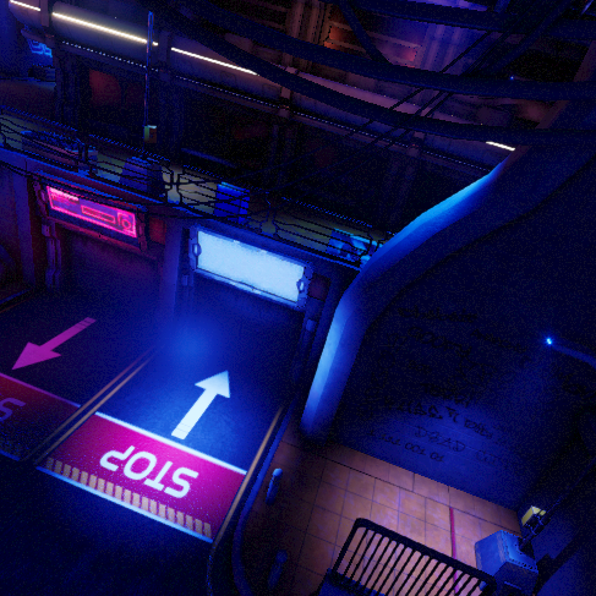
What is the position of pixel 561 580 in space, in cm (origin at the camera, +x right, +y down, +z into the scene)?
(564, 601, 828)

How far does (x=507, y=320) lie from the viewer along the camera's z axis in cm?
844

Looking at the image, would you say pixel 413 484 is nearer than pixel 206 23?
Yes

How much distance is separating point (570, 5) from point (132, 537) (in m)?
11.4

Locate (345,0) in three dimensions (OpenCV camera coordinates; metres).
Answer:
(0.56, -3.44, 4.31)

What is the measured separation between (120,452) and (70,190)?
7.61 metres

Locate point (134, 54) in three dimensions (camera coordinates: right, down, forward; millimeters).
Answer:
(-6326, -9520, 15282)

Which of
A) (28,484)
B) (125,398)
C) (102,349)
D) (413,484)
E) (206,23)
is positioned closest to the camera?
(28,484)

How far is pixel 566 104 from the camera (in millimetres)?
6516

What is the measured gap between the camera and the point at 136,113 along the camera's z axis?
57.5 feet

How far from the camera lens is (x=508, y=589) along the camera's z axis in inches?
337

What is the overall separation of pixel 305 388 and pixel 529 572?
7.27 meters

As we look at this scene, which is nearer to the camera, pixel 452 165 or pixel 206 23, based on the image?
pixel 452 165

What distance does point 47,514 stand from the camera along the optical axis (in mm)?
8750

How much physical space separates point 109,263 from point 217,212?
192 inches

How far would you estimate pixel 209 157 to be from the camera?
16.0 metres

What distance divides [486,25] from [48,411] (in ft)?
40.5

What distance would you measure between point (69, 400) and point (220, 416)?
4.01 metres

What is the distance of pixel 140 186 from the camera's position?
1253 cm

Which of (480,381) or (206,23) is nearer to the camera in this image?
(480,381)

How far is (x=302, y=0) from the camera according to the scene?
13.3m

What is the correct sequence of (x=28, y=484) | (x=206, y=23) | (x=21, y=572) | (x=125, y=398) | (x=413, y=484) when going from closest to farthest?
(x=21, y=572) < (x=28, y=484) < (x=413, y=484) < (x=125, y=398) < (x=206, y=23)

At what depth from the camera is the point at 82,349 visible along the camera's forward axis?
12.9 metres
